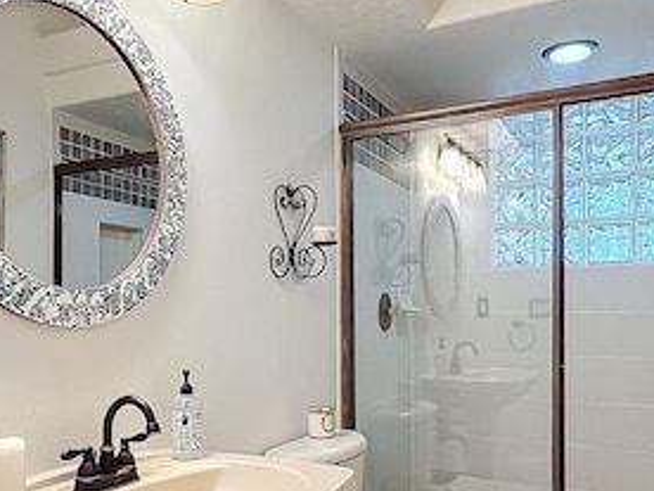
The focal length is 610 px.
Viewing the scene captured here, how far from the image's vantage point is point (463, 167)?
9.08 ft

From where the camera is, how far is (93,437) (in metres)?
1.33

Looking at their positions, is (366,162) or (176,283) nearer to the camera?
(176,283)

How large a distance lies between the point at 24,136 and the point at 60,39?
0.75 feet

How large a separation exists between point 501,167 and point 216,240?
57.1 inches

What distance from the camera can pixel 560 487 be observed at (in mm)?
2154

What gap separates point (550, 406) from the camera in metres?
2.36

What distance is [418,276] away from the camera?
2.82 m

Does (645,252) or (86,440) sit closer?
(86,440)

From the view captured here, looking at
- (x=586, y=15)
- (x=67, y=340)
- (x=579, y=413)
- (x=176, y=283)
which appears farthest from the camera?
(x=579, y=413)

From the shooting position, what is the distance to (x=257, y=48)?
6.64 feet

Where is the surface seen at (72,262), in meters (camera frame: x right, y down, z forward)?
(-0.54, 0.05, 1.34)

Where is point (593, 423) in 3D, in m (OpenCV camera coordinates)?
(1.20, 0.81, 2.60)

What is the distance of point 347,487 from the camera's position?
47.9 inches

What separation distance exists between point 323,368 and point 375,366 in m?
0.37

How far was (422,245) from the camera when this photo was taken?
284 cm

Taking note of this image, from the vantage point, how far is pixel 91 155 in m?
1.44

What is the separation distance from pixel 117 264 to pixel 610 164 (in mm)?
2118

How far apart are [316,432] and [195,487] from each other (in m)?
0.76

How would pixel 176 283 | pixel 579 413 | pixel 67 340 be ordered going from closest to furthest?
pixel 67 340
pixel 176 283
pixel 579 413

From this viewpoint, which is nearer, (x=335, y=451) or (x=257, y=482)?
(x=257, y=482)

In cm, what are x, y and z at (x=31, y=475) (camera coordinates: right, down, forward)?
(-58, 46, 120)

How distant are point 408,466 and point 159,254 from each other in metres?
1.74
